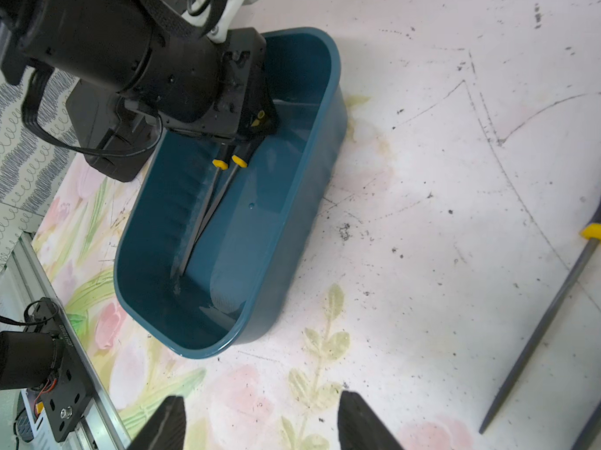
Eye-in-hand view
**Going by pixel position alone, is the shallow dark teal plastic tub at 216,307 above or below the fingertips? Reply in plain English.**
In the picture, the shallow dark teal plastic tub at 216,307 is above the fingertips.

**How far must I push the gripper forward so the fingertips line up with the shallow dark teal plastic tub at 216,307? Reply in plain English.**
16.1 centimetres ahead.

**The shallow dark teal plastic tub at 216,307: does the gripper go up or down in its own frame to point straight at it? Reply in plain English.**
For pointing at the shallow dark teal plastic tub at 216,307, the required vertical shift in the tool frame is down.

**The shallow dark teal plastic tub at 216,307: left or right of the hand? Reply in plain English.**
For the shallow dark teal plastic tub at 216,307, it's left.

